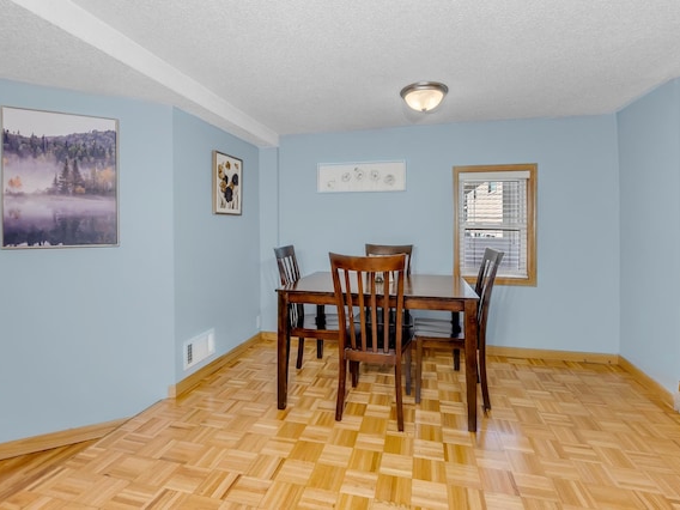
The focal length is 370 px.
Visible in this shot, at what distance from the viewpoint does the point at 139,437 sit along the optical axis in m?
2.17

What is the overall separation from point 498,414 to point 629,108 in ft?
8.58

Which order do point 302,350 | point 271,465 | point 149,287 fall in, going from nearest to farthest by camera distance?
point 271,465, point 149,287, point 302,350

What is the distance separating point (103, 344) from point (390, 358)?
1897 mm

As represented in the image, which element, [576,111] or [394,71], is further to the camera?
[576,111]

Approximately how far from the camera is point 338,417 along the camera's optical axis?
7.42 ft

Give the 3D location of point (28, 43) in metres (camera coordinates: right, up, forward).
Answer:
(-1.47, 1.00, 1.82)

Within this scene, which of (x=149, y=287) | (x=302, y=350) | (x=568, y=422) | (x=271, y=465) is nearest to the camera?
(x=271, y=465)

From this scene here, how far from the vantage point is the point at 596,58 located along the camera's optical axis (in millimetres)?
2132

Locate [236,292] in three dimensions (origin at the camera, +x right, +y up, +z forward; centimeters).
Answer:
(-98, -36, 357)

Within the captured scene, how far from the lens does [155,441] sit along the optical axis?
2.12 meters

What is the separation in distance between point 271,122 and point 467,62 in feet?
6.12

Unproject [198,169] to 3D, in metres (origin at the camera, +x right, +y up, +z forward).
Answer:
(-1.11, 0.67, 2.97)

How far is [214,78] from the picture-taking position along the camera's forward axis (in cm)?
249

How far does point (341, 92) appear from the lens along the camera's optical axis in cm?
271

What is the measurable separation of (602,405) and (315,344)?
243cm

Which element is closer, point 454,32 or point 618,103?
point 454,32

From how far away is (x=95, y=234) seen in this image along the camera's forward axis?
8.16 feet

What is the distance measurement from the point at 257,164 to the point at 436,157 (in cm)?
184

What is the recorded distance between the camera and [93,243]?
97.7 inches

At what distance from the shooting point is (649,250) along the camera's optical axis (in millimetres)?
2651

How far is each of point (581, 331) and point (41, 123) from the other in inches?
170
